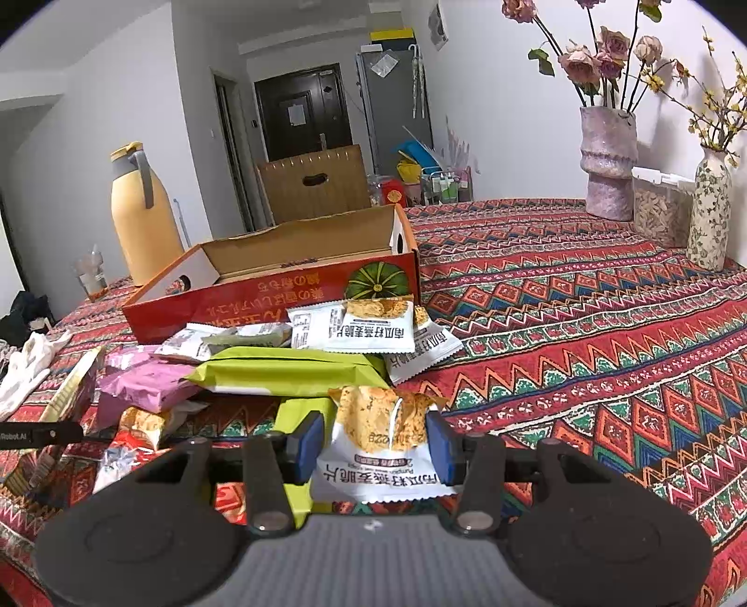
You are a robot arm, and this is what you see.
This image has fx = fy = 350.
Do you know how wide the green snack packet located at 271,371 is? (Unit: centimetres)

3.2

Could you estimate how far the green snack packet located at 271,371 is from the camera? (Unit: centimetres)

22.2

